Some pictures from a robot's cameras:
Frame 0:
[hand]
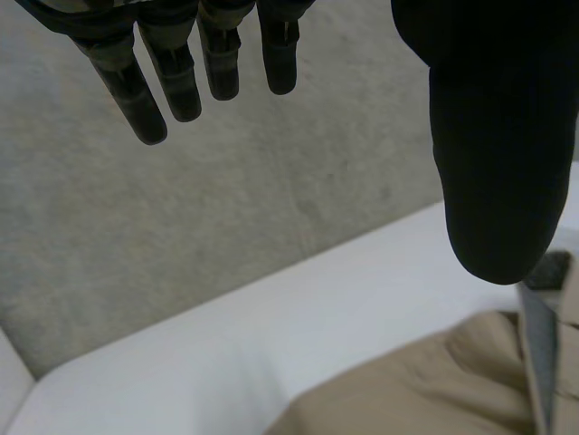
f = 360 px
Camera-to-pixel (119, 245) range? around 25.6 inches
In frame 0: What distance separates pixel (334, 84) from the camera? around 28.0 inches
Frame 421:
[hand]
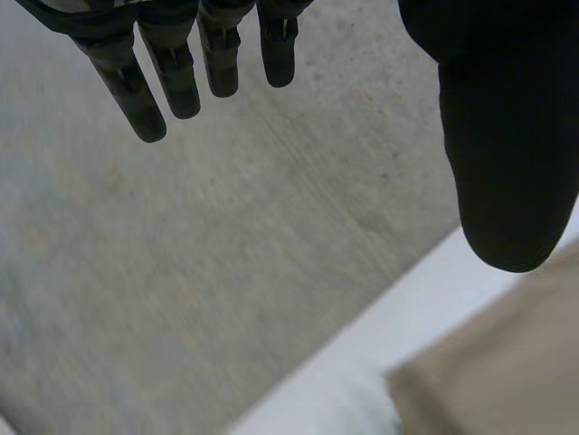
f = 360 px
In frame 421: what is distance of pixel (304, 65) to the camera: around 23.4 inches
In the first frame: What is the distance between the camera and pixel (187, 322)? around 26.5 inches
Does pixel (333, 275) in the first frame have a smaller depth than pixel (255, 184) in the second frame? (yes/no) no
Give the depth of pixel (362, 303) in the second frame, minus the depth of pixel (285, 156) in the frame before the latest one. -5.0 inches
